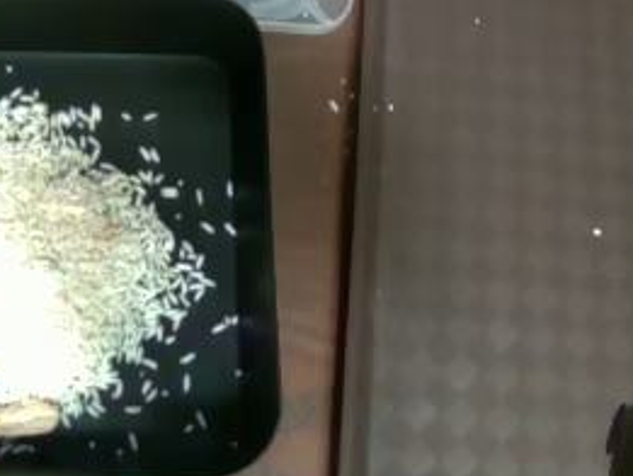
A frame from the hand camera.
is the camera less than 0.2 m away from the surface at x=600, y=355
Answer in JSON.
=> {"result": false}
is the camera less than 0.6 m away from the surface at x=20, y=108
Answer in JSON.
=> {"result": true}
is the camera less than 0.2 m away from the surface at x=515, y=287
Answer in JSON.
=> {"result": false}
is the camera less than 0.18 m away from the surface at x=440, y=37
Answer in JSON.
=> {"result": false}
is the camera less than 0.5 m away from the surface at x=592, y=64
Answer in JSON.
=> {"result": true}
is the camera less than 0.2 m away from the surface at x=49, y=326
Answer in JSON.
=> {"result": false}
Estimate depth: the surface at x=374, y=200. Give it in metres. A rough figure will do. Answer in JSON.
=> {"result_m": 0.35}
